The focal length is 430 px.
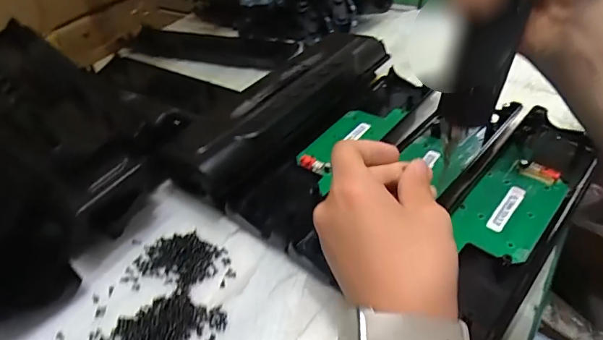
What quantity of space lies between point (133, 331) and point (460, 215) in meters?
0.235

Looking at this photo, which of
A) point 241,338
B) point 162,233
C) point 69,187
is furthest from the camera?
point 162,233

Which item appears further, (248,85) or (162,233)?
(248,85)

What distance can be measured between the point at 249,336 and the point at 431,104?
11.48 inches

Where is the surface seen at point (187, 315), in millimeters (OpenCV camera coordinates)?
(-74, 94, 282)

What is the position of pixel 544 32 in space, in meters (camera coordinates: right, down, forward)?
(0.143, -0.080, 0.254)

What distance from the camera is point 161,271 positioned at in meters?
0.312

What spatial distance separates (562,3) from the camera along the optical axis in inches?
9.57

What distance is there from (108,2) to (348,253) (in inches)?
43.60

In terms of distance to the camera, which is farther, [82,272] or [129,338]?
[82,272]

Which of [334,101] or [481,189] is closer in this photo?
[481,189]

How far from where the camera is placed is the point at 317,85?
0.383m

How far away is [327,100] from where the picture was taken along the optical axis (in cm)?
39.3

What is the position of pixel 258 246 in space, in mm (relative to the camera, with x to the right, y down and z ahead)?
(-32, 56, 321)

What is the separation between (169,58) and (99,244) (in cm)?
31.6

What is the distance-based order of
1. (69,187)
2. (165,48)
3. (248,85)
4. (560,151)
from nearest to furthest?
(69,187)
(560,151)
(248,85)
(165,48)

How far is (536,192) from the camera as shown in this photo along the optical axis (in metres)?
0.324

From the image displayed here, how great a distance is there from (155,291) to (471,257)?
21.6cm

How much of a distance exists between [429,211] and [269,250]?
130mm

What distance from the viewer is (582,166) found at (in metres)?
0.370

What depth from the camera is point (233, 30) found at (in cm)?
61.7

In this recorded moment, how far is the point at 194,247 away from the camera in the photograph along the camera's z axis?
0.320 m

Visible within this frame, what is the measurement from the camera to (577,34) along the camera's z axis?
0.255m
